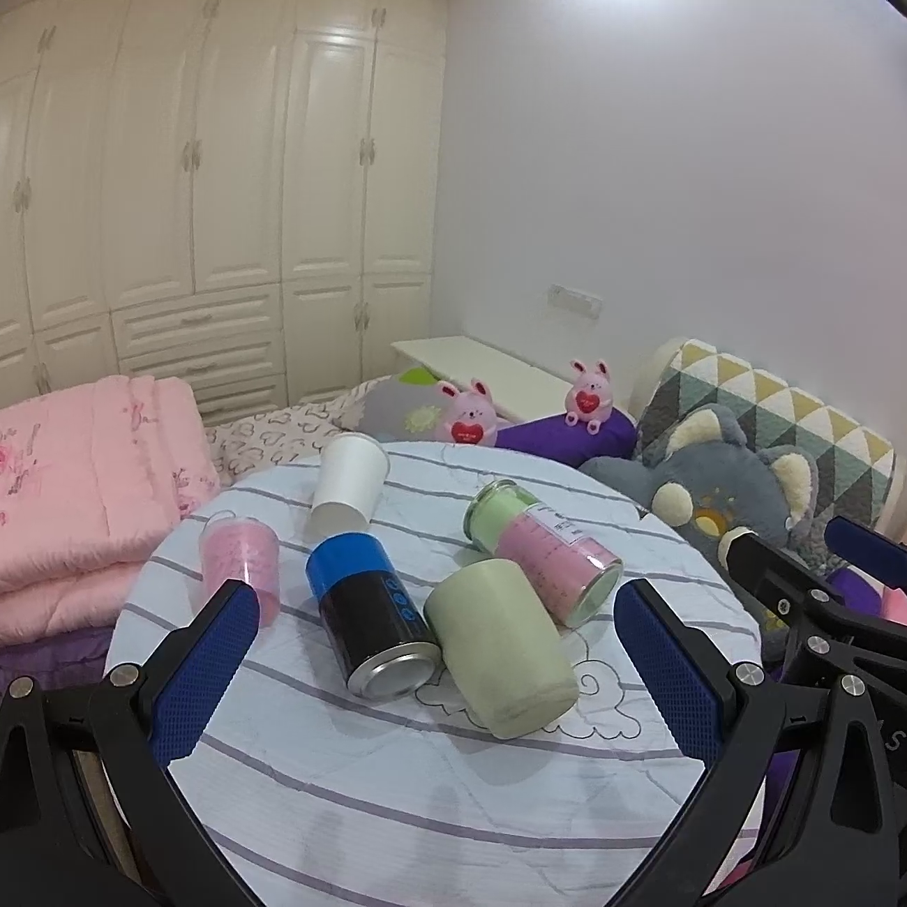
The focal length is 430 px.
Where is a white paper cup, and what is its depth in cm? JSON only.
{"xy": [347, 482], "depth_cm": 37.6}
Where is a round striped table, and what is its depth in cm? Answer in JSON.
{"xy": [444, 782], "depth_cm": 20.2}
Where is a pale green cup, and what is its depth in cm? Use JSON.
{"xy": [499, 656], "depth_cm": 22.8}
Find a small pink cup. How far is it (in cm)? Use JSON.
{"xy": [239, 569], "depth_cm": 27.6}
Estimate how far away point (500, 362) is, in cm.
165.4
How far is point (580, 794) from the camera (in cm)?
19.0
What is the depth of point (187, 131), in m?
1.127
